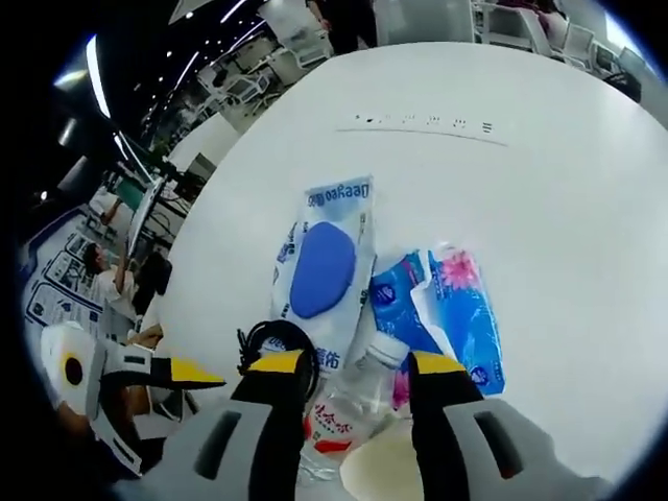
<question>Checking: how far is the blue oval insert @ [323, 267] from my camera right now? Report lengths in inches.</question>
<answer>9.5</answer>
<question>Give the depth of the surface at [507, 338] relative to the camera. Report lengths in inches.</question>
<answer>6.0</answer>
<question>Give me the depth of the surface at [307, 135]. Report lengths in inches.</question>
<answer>16.0</answer>
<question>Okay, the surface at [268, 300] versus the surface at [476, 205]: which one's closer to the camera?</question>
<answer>surface at [476, 205]</answer>
